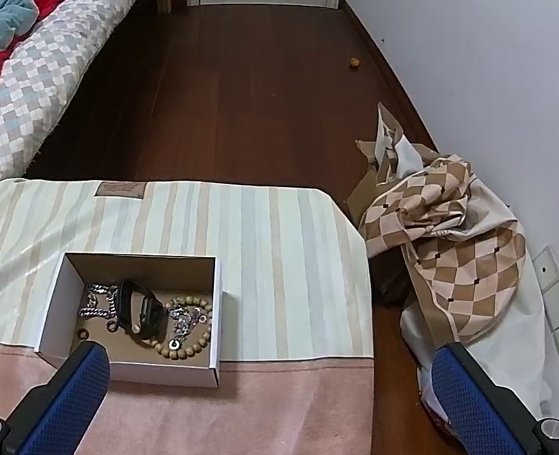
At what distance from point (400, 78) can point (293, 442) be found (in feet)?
4.980

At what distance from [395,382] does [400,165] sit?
21.34 inches

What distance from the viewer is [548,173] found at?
71.3 centimetres

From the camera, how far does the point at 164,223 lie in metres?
0.504

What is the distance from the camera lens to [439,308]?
0.692 metres

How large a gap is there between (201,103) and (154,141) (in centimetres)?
26.7

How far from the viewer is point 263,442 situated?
1.142 feet

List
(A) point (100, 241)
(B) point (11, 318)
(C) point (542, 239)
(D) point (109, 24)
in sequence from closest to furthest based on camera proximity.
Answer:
(B) point (11, 318) < (A) point (100, 241) < (C) point (542, 239) < (D) point (109, 24)

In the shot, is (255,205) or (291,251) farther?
(255,205)

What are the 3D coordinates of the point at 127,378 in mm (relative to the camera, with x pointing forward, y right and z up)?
(356, -156, -154)

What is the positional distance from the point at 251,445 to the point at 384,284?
615 millimetres

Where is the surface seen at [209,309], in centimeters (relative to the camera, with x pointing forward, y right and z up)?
(42.5, -7.9, -9.2)

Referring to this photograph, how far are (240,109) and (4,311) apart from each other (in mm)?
1187

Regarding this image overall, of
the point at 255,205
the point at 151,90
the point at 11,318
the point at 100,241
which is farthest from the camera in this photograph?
the point at 151,90

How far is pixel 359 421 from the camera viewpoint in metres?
0.369

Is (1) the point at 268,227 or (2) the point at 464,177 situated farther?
(2) the point at 464,177

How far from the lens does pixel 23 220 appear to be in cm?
48.5

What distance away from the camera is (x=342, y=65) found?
1719 millimetres

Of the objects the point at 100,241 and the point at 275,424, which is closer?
the point at 275,424

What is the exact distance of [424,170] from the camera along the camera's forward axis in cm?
85.3

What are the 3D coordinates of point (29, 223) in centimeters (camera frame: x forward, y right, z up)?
(48.3, -36.3, 0.7)

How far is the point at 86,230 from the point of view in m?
0.483

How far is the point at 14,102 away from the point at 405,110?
4.444ft
